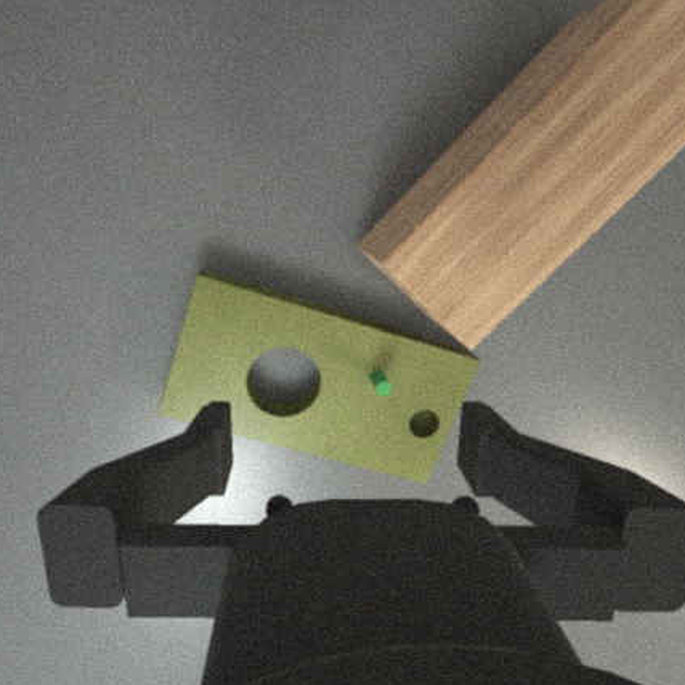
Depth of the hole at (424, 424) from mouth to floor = 0.010 m
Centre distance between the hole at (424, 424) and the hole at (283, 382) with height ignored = 0.080 m
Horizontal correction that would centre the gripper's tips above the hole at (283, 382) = 0.029 m
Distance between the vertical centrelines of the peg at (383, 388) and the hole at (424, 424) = 0.039 m
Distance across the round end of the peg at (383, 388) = 0.008 m
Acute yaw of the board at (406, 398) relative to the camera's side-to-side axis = 20°
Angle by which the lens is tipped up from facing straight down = 21°
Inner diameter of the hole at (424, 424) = 0.017 m
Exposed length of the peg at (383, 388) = 0.015 m
